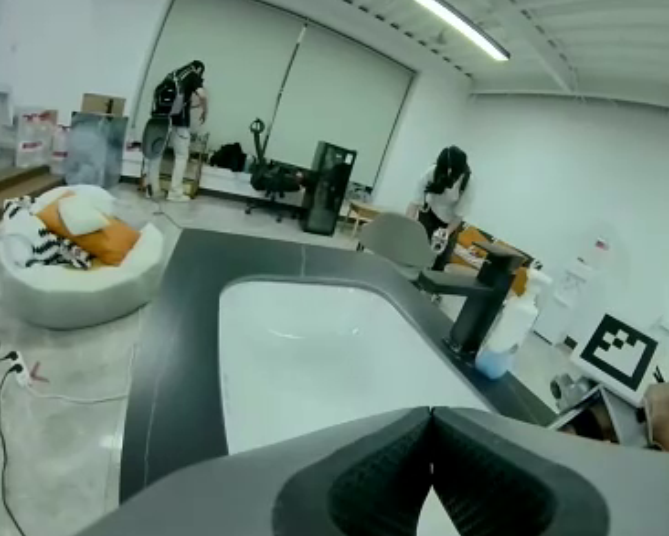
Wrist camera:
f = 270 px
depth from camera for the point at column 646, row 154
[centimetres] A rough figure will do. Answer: 151
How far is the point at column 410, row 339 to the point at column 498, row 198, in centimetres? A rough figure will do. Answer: 368
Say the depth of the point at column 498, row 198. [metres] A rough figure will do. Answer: 3.29
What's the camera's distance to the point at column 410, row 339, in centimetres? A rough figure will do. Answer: 46
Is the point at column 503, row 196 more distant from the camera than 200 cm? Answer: Yes
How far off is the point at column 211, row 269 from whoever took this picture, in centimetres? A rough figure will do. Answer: 48
